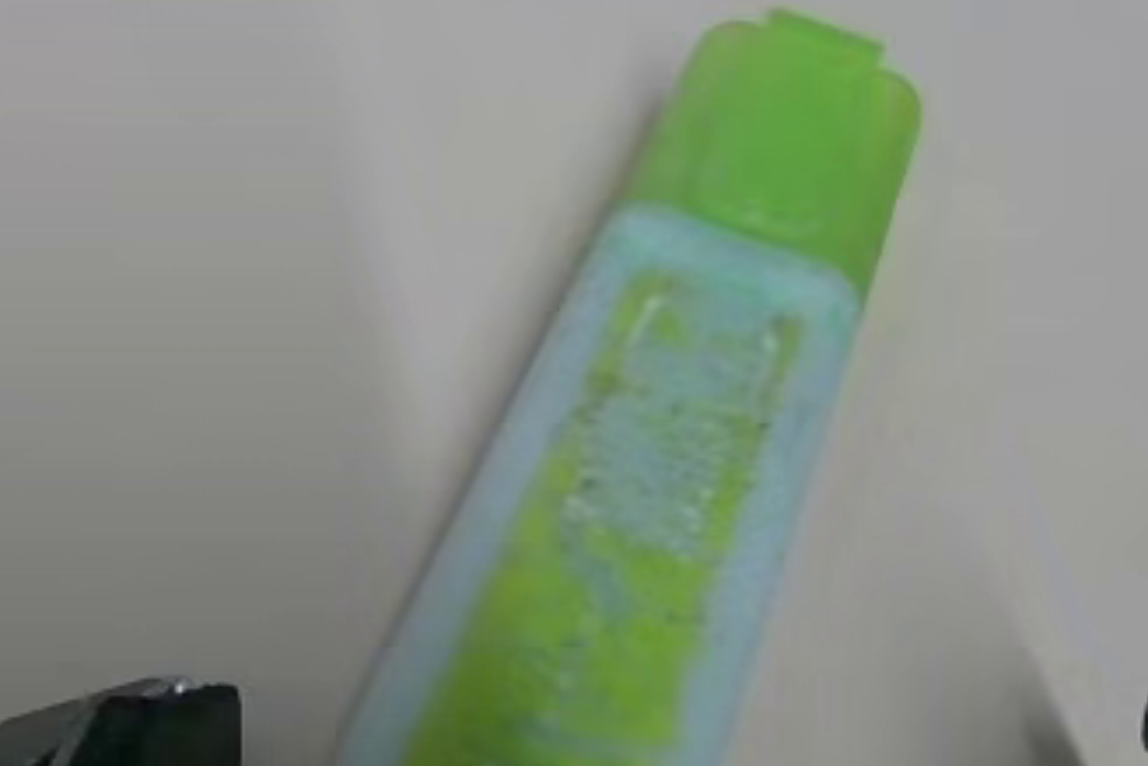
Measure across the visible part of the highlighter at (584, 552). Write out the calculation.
True span ≈ 2.5 cm
Edge pixels: (459, 507), (765, 619)
Span in the image = √((765 - 459)² + (619 - 507)²) = 326 px
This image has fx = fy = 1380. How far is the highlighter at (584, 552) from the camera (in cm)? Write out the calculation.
Depth = focal length · true span / span in the image = 1380 · 2.5 / 326 = 10.6 cm
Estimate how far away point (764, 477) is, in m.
0.11
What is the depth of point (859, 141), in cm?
13.3
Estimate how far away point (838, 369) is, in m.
0.12
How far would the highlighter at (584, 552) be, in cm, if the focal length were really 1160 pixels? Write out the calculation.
Depth = focal length · true span / span in the image = 1160 · 2.5 / 326 = 8.9 cm
